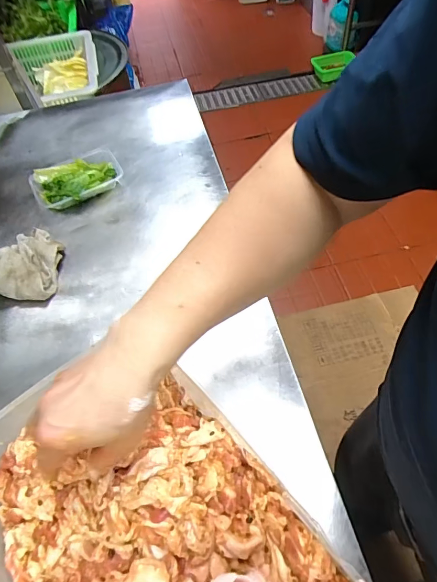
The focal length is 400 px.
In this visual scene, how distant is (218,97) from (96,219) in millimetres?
1919

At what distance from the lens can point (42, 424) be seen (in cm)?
30.6

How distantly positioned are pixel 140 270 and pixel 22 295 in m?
0.182

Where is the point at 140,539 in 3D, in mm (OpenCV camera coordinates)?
(-72, 231, 369)

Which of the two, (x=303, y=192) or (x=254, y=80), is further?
(x=254, y=80)

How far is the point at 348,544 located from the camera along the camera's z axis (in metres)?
0.409

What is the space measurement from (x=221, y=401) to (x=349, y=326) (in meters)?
1.018

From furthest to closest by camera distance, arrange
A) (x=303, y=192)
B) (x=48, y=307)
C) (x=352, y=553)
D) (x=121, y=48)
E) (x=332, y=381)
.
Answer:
(x=121, y=48)
(x=332, y=381)
(x=48, y=307)
(x=352, y=553)
(x=303, y=192)

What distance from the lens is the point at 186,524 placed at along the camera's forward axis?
374 millimetres

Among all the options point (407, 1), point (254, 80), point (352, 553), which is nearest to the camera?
point (407, 1)

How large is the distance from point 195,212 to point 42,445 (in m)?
0.483

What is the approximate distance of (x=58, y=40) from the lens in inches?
46.28

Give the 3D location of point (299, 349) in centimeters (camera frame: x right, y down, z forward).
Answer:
(28.8, 20.8, 140.0)

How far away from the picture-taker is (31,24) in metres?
1.296

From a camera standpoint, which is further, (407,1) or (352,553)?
(352,553)

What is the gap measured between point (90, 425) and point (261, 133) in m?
1.960

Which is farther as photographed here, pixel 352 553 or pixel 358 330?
pixel 358 330

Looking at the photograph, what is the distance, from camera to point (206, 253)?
31.9 centimetres

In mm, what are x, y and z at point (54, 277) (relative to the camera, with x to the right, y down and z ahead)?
(-258, -21, 624)

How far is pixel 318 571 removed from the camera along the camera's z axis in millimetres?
338

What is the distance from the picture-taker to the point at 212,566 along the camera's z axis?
0.371 m

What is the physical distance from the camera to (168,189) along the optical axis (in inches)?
28.59

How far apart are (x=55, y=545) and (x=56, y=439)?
0.162 m
